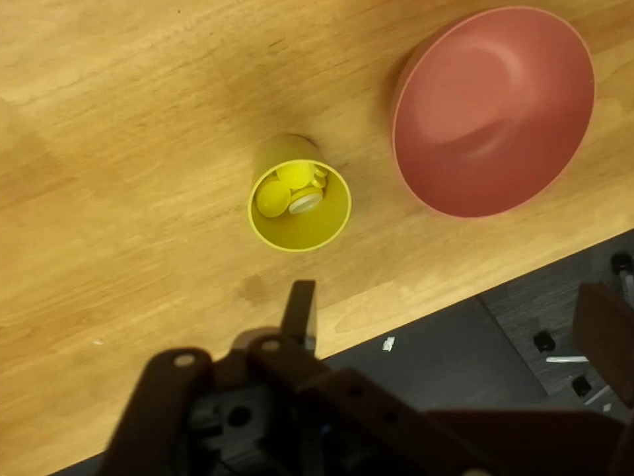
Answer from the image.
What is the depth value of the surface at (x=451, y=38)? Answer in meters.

0.386 meters

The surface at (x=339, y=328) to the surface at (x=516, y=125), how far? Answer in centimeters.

28.4 centimeters

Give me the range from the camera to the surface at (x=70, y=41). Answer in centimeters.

36.1 centimeters

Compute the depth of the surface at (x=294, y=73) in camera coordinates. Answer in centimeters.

39.4 centimeters

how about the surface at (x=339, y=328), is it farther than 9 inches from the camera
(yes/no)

Yes

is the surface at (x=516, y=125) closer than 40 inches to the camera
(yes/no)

Yes

